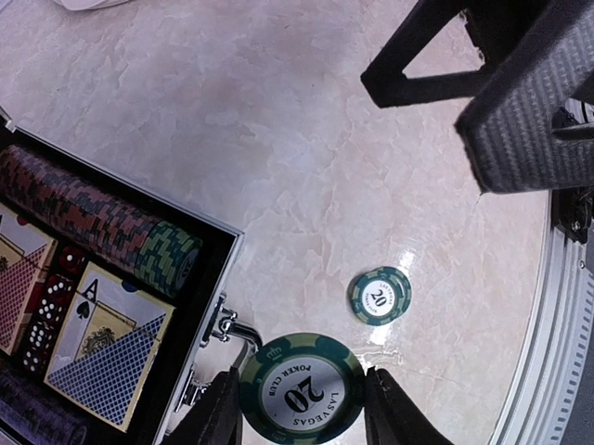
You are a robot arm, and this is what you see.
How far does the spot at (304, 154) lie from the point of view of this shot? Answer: I'd say 249 mm.
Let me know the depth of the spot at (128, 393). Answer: I'd estimate 160 mm.
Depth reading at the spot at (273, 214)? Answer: I'd estimate 233 mm.
